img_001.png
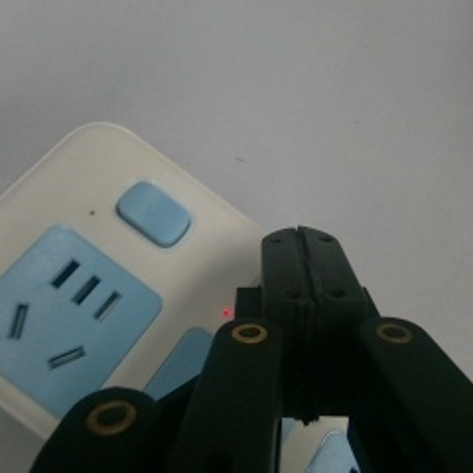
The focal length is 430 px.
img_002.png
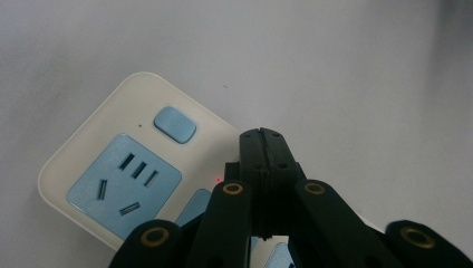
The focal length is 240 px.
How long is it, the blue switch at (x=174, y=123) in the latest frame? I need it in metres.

0.019m

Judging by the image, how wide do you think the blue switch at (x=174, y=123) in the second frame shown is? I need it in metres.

0.012m

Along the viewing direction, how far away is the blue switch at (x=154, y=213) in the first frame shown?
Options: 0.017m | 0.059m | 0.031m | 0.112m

0.112m

